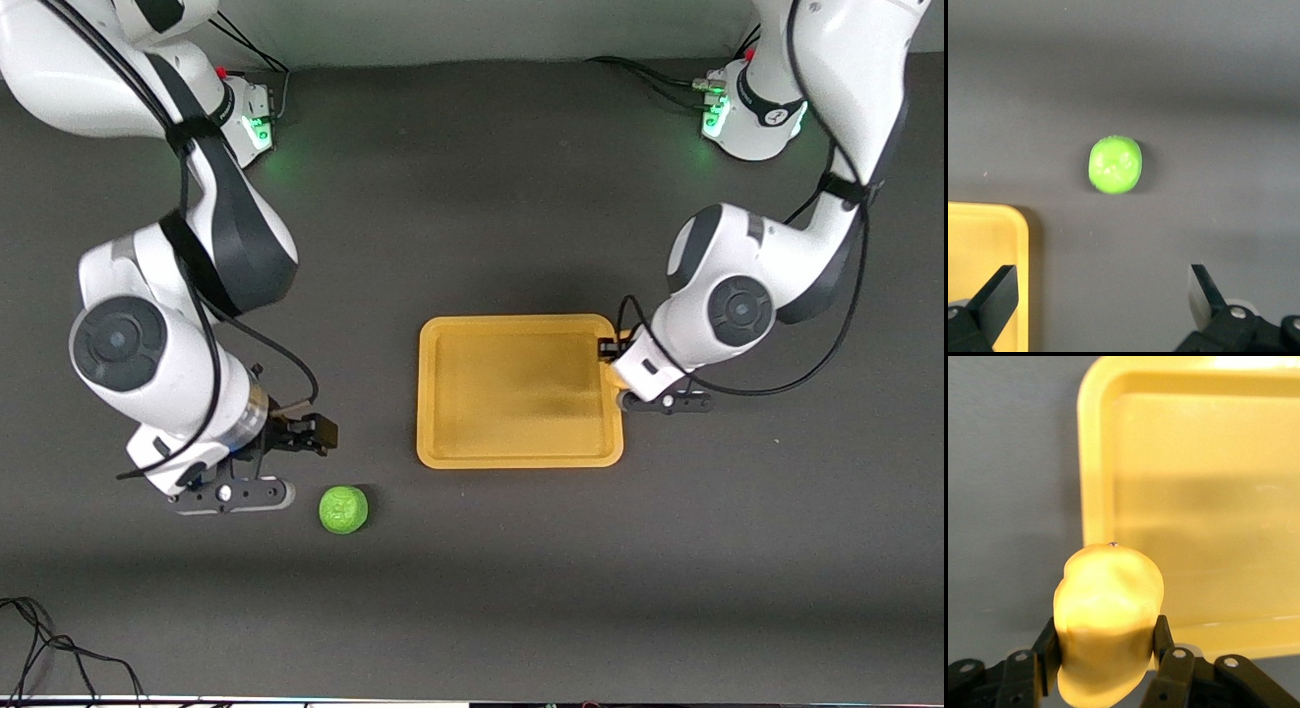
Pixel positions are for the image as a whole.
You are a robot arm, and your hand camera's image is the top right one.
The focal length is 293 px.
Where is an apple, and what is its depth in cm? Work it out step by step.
Position in the image: (1115, 164)
Edge pixels: (1115, 135), (1115, 194)
Apparent span = 194 - 135 = 59 px
Real span ≈ 7.1 cm
Depth = focal length · real span / apparent span = 293 · 7.1 / 59 = 35.3 cm
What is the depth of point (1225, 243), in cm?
41.4
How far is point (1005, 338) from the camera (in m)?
0.434
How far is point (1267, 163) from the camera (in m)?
0.400
